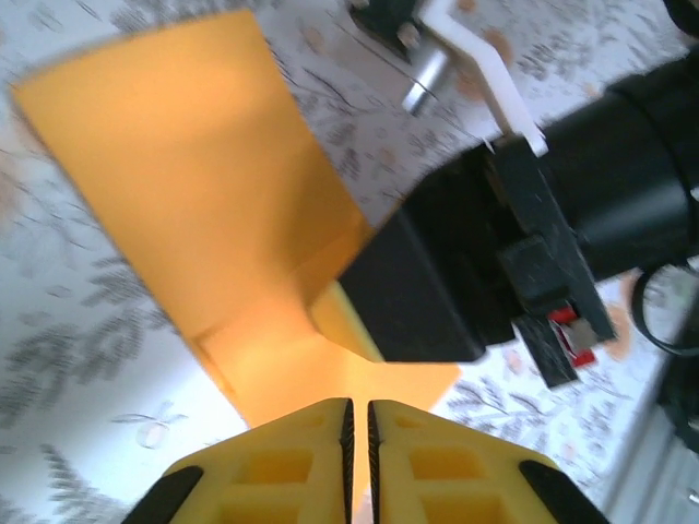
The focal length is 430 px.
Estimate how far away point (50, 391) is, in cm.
13.5
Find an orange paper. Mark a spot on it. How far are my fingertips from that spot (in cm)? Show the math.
Where the fingertips would meet: pixel (361, 418), depth ≈ 9.4 cm
Orange paper: pixel (176, 128), depth ≈ 16.9 cm
Ahead = object depth − fingertip depth = 16.9 − 9.4 = 7.5 cm
Right of the fingertips ≈ -7.3 cm
Down from the fingertips ≈ -8.8 cm
Straight-line distance = √(ahead² + right² + down²) = √(7.5² + (-7.3)² + (-8.8)²) = 13.7 cm
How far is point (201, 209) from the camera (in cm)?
16.8
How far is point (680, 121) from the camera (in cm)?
11.3
